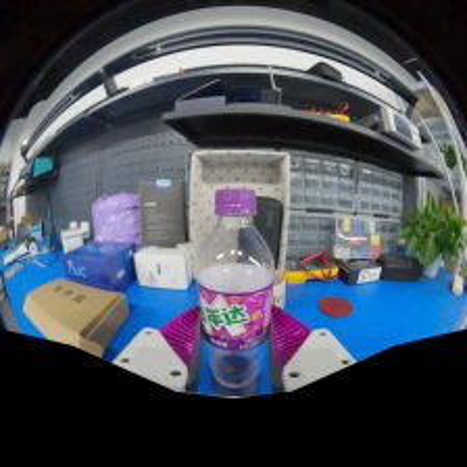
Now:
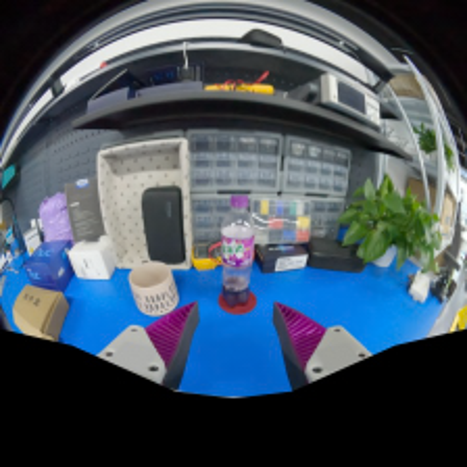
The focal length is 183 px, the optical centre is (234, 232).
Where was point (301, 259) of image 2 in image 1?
[376, 272]
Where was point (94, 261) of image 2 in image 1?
[172, 267]
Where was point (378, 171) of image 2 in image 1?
[418, 195]
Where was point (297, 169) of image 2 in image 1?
[366, 192]
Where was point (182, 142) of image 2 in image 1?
[286, 155]
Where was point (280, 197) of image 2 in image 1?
[356, 216]
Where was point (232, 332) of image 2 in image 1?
[342, 332]
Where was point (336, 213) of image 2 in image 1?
[395, 233]
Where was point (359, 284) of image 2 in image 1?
[419, 289]
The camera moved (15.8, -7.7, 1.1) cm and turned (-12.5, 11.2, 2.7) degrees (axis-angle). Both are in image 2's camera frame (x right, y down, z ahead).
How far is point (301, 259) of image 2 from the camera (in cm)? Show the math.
In image 1: (376, 272)
Lens distortion: too large to triangulate
Estimated depth ≈ 50.3 cm
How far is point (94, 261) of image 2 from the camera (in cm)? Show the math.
In image 1: (172, 267)
Lens distortion: too large to triangulate
Estimated depth ≈ 39.3 cm
